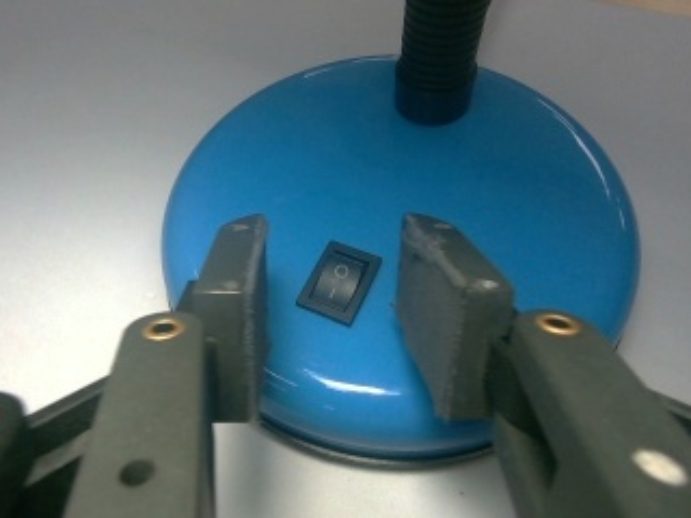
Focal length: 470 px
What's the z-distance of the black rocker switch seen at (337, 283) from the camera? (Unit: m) 0.120m
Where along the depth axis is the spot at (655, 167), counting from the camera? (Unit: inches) 6.8in
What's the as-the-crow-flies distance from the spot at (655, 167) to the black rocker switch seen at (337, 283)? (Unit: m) 0.128m
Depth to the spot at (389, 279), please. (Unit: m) 0.122m
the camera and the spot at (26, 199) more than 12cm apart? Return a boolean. true
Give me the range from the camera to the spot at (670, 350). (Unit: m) 0.138m
